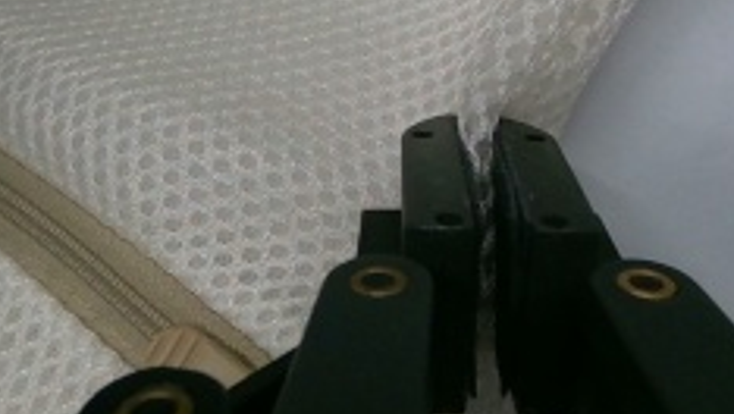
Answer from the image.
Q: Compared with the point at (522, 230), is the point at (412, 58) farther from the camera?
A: Yes
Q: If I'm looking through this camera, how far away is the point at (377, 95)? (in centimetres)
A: 11.7
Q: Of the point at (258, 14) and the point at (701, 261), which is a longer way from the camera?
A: point at (258, 14)
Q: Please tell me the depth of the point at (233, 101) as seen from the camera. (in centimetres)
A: 11.8
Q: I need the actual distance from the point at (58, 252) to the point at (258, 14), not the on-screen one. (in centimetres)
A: 5.8
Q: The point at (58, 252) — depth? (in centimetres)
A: 11.1
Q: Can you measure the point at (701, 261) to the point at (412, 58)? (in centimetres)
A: 5.9
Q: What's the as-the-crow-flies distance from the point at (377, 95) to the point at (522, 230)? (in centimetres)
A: 4.9
